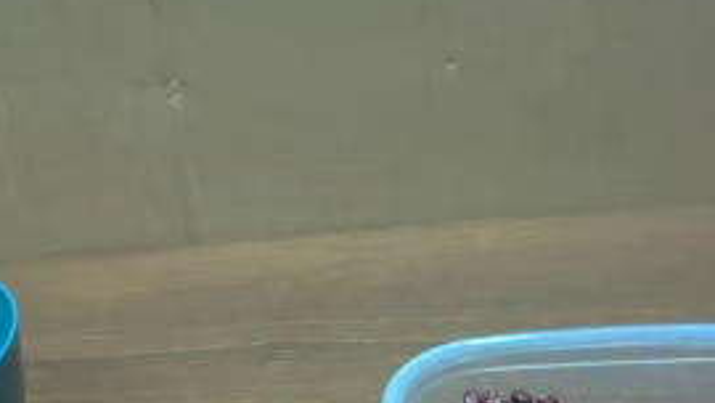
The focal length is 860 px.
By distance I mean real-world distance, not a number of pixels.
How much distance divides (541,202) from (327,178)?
5.85 inches

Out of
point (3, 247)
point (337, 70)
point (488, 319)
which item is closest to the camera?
point (488, 319)

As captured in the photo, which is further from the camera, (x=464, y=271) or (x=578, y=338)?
(x=464, y=271)

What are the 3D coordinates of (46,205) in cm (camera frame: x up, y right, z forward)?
(-0.2, -24.2, 64.4)

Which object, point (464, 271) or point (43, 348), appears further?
point (464, 271)

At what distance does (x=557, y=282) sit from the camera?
53.8 centimetres

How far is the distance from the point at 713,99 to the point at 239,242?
1.073 feet

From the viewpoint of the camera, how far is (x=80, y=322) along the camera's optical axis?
0.544 meters

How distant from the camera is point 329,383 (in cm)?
45.7

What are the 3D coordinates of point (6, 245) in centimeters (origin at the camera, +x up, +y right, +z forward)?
(-3.4, -28.2, 65.8)

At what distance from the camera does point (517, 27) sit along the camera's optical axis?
0.587m

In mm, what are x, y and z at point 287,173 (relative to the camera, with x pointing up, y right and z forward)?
(20, -52, 627)

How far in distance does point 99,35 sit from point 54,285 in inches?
7.18

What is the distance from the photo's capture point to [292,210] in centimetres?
63.7

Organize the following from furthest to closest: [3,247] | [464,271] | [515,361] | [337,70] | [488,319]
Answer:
[3,247] > [337,70] > [464,271] > [488,319] > [515,361]

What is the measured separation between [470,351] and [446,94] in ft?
0.957

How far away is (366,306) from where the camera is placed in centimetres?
53.3

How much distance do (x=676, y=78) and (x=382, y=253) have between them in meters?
0.215

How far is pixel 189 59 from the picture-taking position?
1.971 feet

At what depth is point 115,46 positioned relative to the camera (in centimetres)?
59.9

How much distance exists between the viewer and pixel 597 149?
61.3 cm

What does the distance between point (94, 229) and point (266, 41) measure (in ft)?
0.655

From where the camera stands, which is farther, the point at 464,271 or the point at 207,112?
the point at 207,112
